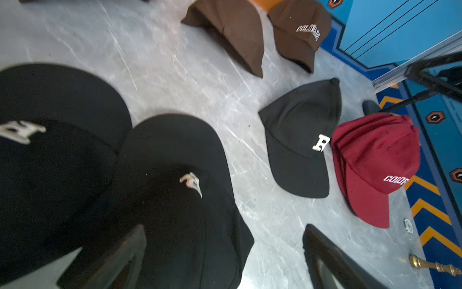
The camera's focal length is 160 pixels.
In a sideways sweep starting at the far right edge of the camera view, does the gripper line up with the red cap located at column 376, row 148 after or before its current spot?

before

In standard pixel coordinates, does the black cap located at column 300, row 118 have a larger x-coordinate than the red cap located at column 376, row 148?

no

